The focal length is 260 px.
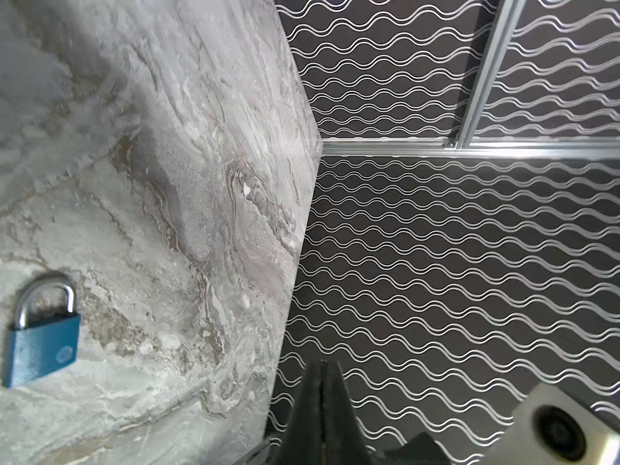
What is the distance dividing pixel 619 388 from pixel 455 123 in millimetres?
588

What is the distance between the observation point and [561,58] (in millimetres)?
453

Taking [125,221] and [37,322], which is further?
[125,221]

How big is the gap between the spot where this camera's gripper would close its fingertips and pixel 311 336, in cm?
58.8

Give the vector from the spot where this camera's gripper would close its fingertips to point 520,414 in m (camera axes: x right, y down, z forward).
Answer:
(0.121, 0.055, 0.057)

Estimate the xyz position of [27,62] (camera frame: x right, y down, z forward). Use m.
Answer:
(-0.186, -0.105, 0.177)

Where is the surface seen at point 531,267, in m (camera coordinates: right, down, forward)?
(0.491, 0.073, 0.552)

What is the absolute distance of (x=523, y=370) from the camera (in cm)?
49.7

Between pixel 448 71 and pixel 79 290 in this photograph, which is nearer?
pixel 79 290

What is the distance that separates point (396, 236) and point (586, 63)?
19.11 inches

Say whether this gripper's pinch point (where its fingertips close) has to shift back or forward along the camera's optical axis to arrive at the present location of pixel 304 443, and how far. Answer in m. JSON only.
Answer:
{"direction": "back", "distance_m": 0.037}

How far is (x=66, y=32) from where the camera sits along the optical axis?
0.192 meters

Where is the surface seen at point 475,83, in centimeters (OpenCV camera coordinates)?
(34.8, -29.3, 51.1)

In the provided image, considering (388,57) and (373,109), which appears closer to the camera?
(388,57)

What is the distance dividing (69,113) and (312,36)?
483 mm

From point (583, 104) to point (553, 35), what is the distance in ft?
0.652

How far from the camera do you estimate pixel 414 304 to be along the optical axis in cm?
60.3

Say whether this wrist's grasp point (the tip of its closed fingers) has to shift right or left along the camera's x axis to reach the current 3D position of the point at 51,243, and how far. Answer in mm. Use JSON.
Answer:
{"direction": "left", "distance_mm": 194}

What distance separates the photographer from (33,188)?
0.620 ft

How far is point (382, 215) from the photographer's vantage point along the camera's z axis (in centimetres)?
71.0

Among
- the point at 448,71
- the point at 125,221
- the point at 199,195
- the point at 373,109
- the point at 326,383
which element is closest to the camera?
the point at 326,383

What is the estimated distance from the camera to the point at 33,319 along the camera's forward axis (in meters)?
0.200

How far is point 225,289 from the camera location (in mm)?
402

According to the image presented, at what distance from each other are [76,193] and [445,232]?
26.63 inches

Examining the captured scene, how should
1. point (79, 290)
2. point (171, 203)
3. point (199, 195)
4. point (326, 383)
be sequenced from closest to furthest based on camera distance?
1. point (326, 383)
2. point (79, 290)
3. point (171, 203)
4. point (199, 195)

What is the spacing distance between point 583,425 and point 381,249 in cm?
55.1

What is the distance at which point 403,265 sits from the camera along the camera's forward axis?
0.643 meters
